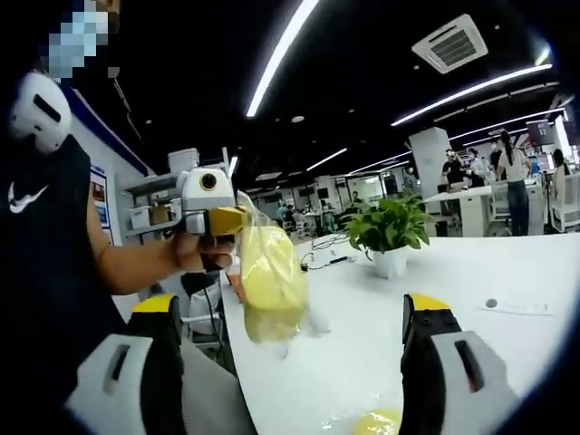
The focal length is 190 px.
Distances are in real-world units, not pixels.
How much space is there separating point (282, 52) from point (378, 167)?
15.955 ft

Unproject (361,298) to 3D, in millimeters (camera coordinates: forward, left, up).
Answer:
(596, -243, -300)

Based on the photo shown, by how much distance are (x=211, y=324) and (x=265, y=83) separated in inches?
96.99

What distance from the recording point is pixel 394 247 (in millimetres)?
634

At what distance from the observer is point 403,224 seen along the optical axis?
1.974 ft

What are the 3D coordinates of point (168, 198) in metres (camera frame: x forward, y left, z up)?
(2.817, 2.156, 0.273)

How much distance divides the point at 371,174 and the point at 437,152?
2.19 m

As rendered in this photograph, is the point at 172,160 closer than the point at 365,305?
No

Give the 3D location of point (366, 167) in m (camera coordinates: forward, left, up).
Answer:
(5.433, -2.283, 1.427)

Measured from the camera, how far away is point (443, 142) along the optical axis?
3.68 metres

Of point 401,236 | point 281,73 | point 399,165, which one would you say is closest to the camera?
point 401,236

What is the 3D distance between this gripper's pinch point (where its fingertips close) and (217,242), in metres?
0.17

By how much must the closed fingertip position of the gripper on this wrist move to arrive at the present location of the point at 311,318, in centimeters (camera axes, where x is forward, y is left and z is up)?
(42.8, -5.1, -28.8)

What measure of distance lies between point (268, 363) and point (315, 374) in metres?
0.13

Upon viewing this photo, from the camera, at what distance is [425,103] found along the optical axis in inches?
107.52

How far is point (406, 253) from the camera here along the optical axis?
64.4cm

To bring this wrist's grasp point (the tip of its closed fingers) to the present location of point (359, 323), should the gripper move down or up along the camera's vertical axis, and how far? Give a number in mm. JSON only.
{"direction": "down", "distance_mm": 260}

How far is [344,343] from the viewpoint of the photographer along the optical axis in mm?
388

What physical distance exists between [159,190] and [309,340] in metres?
2.78

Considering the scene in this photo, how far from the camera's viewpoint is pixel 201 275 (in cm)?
131.1

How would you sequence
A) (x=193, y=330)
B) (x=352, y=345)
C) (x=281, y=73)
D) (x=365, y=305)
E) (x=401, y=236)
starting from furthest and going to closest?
(x=281, y=73), (x=193, y=330), (x=401, y=236), (x=365, y=305), (x=352, y=345)

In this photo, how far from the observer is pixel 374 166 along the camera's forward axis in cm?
542.3

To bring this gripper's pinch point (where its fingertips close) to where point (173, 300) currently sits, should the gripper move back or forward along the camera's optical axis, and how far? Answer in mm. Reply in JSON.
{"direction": "back", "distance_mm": 40}

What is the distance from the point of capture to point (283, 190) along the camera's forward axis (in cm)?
613.4

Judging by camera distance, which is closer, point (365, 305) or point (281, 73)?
point (365, 305)

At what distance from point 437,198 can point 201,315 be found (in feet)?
11.69
